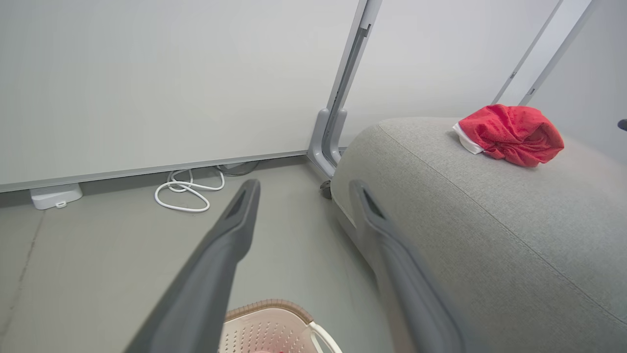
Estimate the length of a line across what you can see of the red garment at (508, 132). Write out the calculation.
Actual span ~ 10.6 cm
Edge pixels: (502, 159), (516, 105)
Span in the image = sqrt((516 - 502)**2 + (159 - 105)**2) = 56 px
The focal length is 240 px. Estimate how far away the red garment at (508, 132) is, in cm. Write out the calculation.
Depth = focal length * actual span / span in the image = 240 * 10.6 / 56 = 45.4 cm
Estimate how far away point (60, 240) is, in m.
0.48
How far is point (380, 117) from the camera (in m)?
0.94
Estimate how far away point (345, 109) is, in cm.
82.2
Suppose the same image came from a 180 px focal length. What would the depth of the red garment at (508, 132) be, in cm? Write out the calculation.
Depth = focal length * actual span / span in the image = 180 * 10.6 / 56 = 34.1 cm
